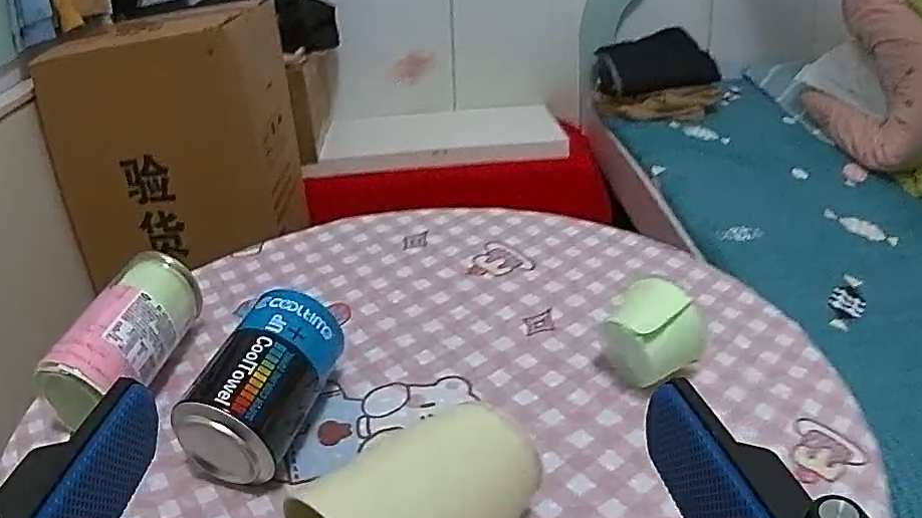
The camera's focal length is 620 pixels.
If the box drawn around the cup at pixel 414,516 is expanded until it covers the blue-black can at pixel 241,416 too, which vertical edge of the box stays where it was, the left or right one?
right
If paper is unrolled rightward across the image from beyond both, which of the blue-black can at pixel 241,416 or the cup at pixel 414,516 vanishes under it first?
the blue-black can
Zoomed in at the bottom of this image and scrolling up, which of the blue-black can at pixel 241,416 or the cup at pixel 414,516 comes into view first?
the cup
